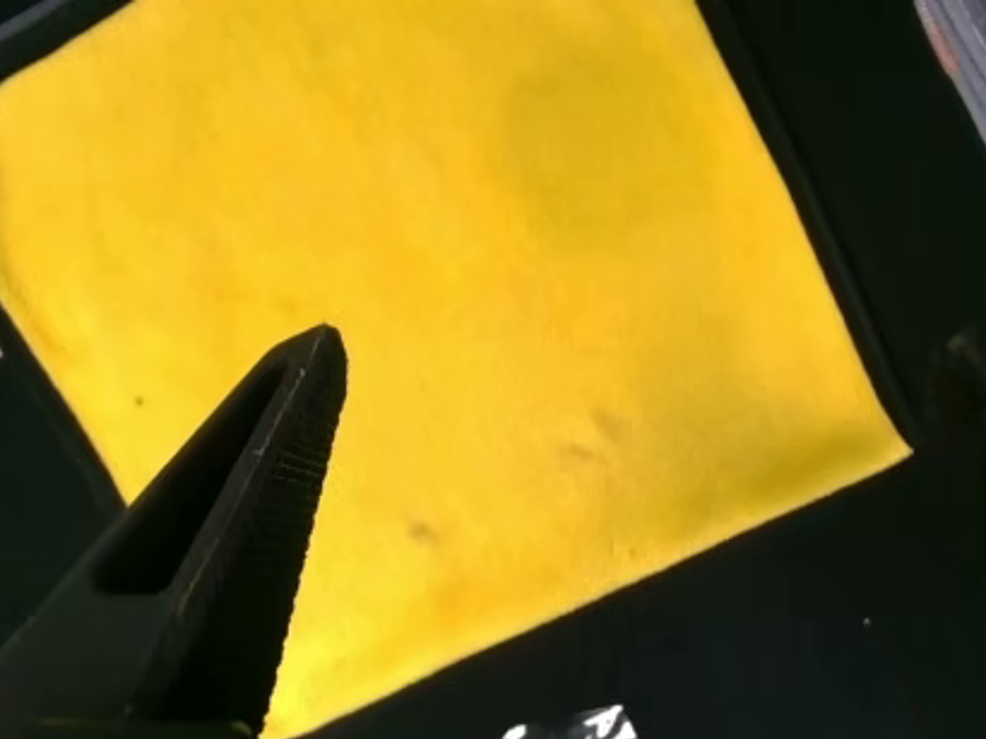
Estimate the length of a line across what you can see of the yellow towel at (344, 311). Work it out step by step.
Actual size ≈ 27.6 cm
Edges: (87, 432), (749, 122)
Size in pixels = sqrt((749 - 87)^2 + (432 - 122)^2) = 731 px
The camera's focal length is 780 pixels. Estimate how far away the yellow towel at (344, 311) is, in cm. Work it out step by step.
Distance = focal length * actual size / size in pixels = 780 * 27.6 / 731 = 29.5 cm
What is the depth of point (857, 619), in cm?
29.5
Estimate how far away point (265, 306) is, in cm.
29.1
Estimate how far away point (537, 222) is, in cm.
28.2
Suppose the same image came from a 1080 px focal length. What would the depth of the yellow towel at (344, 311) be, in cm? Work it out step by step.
Distance = focal length * actual size / size in pixels = 1080 * 27.6 / 731 = 40.8 cm
